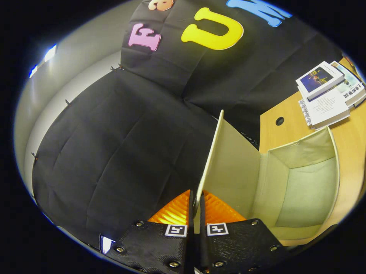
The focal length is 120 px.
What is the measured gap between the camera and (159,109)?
0.813 metres

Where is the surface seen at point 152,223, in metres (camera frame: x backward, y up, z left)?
(-0.065, -0.068, 0.024)

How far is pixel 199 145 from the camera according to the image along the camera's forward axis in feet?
2.655

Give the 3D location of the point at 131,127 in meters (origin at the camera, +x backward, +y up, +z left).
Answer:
(-0.706, 0.068, 0.314)

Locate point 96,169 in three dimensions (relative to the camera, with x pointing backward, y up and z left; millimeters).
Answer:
(-537, -194, 475)

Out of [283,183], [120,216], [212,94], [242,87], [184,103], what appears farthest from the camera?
[184,103]

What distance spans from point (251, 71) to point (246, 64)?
5.7 cm

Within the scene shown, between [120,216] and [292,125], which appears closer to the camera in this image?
[292,125]

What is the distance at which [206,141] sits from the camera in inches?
33.01

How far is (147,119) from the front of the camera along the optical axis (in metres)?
0.760

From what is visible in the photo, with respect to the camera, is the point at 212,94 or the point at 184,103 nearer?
the point at 212,94

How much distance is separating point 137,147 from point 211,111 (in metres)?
0.613

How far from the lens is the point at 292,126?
1.306ft

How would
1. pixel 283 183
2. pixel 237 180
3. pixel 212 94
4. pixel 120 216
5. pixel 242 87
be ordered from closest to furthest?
pixel 237 180
pixel 283 183
pixel 120 216
pixel 242 87
pixel 212 94

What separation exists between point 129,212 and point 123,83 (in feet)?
3.233

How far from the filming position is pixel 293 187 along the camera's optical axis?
24.0cm

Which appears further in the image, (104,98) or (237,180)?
(104,98)

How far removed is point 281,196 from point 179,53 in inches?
37.59

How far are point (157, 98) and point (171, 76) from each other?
208 mm

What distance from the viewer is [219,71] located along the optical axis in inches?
25.00

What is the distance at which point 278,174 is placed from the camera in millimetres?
267

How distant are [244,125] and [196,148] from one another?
44.5 centimetres

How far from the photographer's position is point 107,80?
30.60 inches
